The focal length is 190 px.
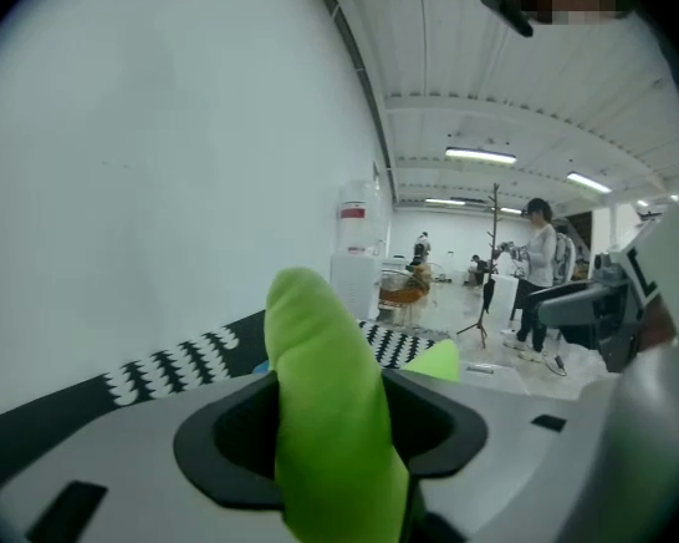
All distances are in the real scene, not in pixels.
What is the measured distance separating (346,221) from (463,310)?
295.1 centimetres

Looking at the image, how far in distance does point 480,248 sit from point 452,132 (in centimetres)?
440.5

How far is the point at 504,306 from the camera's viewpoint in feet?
10.622

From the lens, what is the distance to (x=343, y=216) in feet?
3.907

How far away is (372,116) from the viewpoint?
7.222ft

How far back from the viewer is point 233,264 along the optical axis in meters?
0.479

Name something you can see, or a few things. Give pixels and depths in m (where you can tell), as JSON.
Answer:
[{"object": "coat stand", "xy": [491, 265], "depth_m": 1.733}, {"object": "person", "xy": [542, 258]}]

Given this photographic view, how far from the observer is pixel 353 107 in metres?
1.394

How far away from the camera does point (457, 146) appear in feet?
9.243

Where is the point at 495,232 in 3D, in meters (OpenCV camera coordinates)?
(1.681, -0.441, 1.697)

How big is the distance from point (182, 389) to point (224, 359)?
4.80 inches

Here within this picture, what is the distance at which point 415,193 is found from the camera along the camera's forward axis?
545.8 cm

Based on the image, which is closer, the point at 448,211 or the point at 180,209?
the point at 180,209

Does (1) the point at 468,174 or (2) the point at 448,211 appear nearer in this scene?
(1) the point at 468,174

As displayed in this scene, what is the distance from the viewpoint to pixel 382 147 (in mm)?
3171

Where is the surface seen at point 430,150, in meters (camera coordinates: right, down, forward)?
(1.785, -2.381, 3.158)

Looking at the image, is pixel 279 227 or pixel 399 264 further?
pixel 399 264

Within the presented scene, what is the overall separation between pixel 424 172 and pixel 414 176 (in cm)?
38.0
